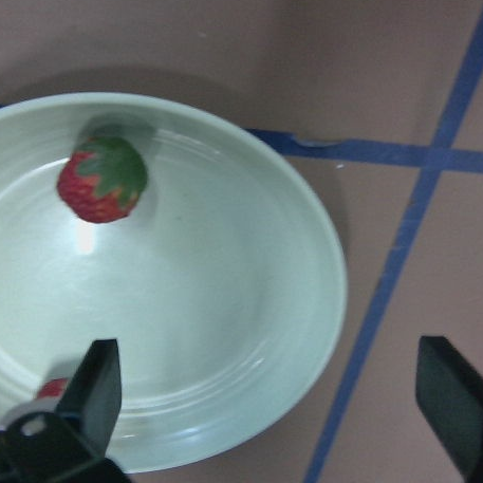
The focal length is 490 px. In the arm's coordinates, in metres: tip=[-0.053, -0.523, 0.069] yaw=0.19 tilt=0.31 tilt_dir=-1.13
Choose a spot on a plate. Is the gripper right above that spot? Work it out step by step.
Plate: pixel (217, 284)
Spot straight below the gripper: (247, 240)
Error right in the picture ≈ -0.015 m
Error up in the picture ≈ -0.024 m
Picture right, in the arm's axes = (cos(yaw), sin(yaw)) = (cos(0.19), sin(0.19)) = (0.982, 0.189)
Picture up, in the arm's axes = (-sin(yaw), cos(yaw)) = (-0.189, 0.982)
Move = error right × picture right + error up × picture up = -0.015 × (0.982, 0.189) + (-0.024) × (-0.189, 0.982) = (-0.010, -0.026) m
Target = tip + move = (-0.053, -0.523) + (-0.010, -0.026) = (-0.063, -0.549) m
Length of the move = √((-0.010)² + (-0.026)²) = 0.028 m
Lined up (within 0.02 m)? 0.028 ≥ 0.02, so no
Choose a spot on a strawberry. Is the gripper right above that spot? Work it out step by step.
Strawberry: pixel (101, 182)
Spot straight below the gripper: (247, 240)
Error right in the picture ≈ -0.054 m
Error up in the picture ≈ 0.041 m
Picture right, in the arm's axes = (cos(yaw), sin(yaw)) = (cos(0.19), sin(0.19)) = (0.982, 0.189)
Picture up, in the arm's axes = (-sin(yaw), cos(yaw)) = (-0.189, 0.982)
Move = error right × picture right + error up × picture up = -0.054 × (0.982, 0.189) + 0.041 × (-0.189, 0.982) = (-0.061, 0.030) m
Target = tip + move = (-0.053, -0.523) + (-0.061, 0.030) = (-0.114, -0.493) m
Length of the move = √((-0.061)² + 0.030²) = 0.068 m
Lined up (within 0.02 m)? 0.068 ≥ 0.02, so no
